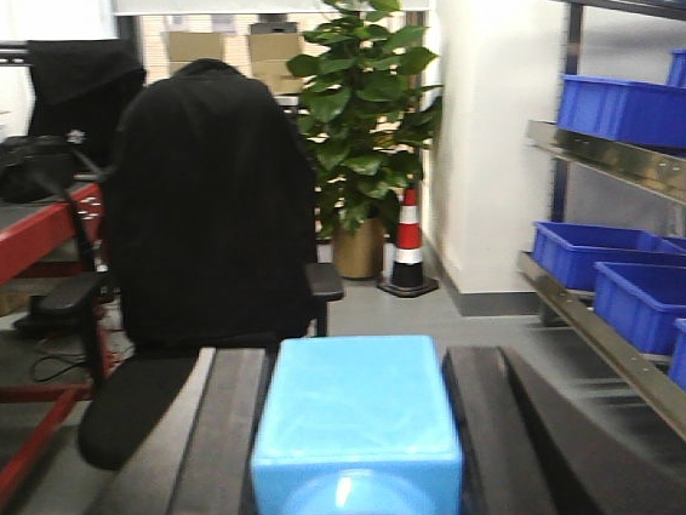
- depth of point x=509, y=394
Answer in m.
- 0.096 metres.
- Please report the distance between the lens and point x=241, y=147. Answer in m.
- 1.535 metres.
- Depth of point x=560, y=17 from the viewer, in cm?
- 222.9 centimetres.
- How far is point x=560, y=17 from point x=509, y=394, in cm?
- 246.3 centimetres.
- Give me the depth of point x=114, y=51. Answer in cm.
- 185.3 centimetres.
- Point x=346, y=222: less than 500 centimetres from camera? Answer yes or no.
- Yes.
